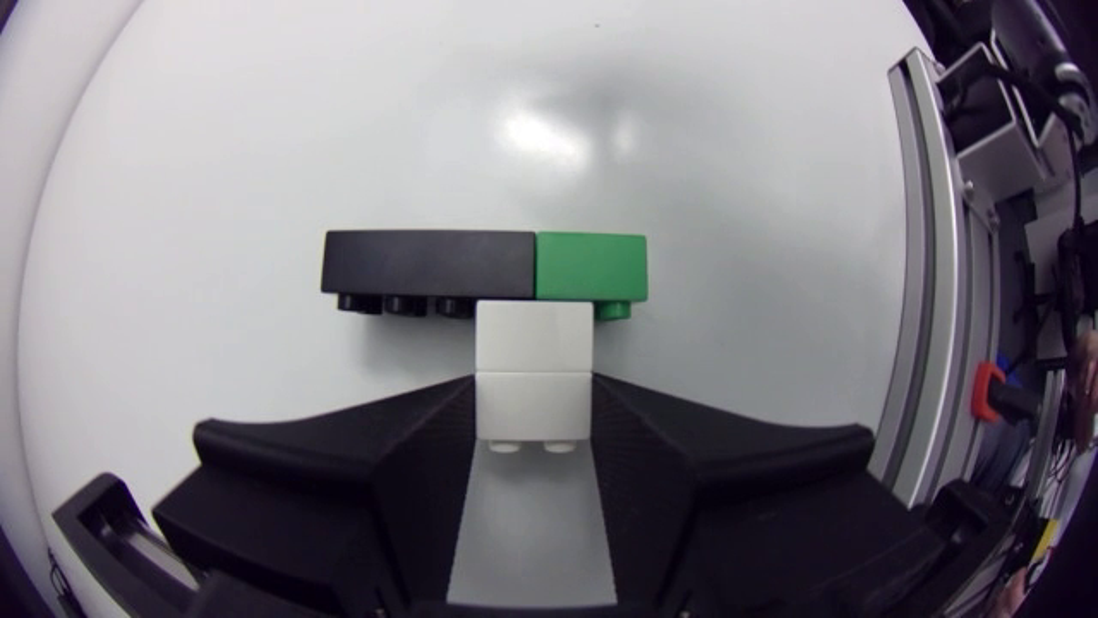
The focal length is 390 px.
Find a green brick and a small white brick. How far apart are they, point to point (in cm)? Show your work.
Green brick: pixel (592, 265), depth ~ 10.8 cm
Small white brick: pixel (536, 335), depth ~ 10.5 cm
Difference across the image ~ 2.5 cm
Depth difference = 10.8 - 10.5 = 0.3 cm
Total distance = sqrt(difference across the image**2 + depth difference**2) = sqrt(2.5**2 + 0.3**2) = 2.5 cm
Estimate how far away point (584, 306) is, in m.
0.11
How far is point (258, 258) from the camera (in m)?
0.14
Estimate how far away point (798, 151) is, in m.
0.15
